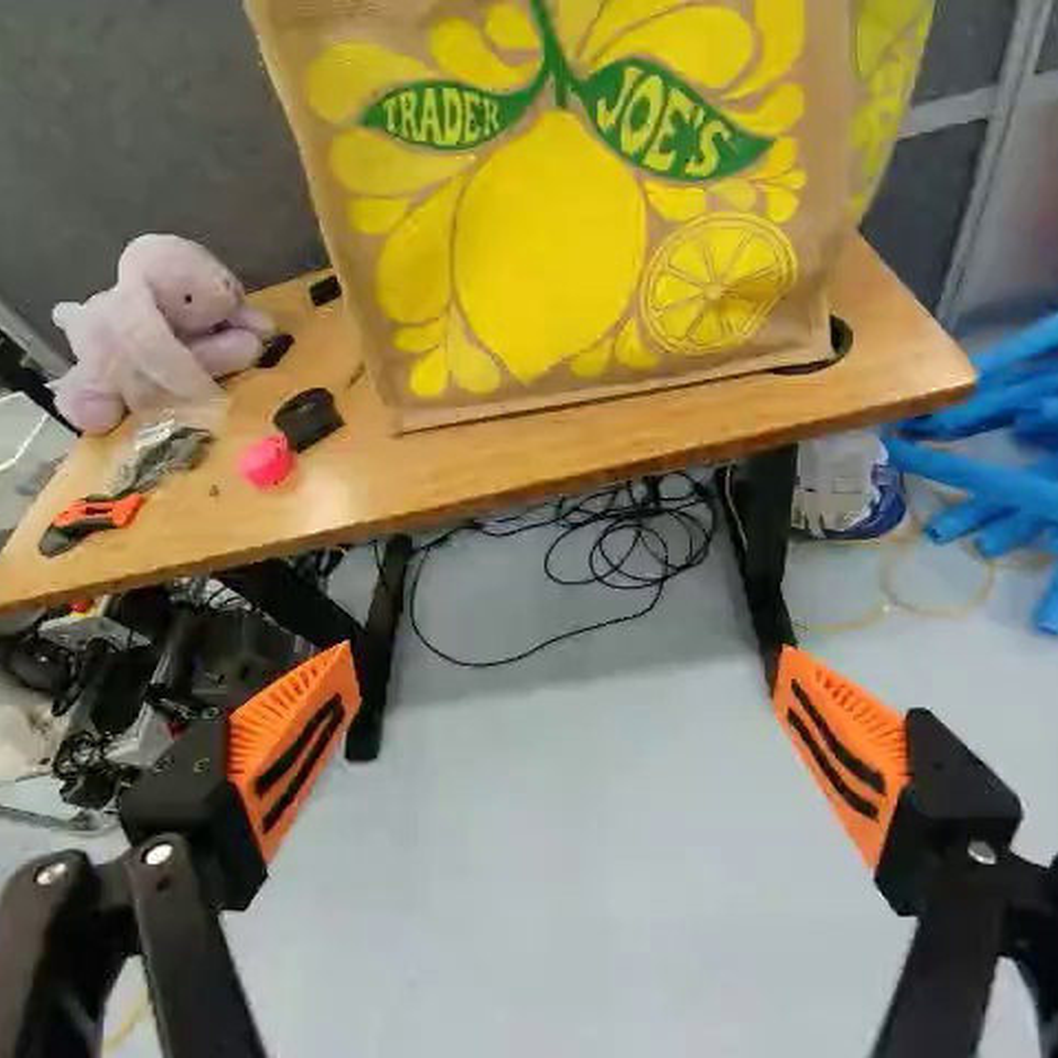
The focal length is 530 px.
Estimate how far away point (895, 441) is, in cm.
106.3
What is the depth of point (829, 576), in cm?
106.8
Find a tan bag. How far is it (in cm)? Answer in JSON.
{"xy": [569, 243], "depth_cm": 43.8}
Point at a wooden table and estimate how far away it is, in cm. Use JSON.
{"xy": [523, 468], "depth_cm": 47.4}
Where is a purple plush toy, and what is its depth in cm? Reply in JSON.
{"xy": [157, 333], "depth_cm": 62.5}
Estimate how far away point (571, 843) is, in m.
0.906
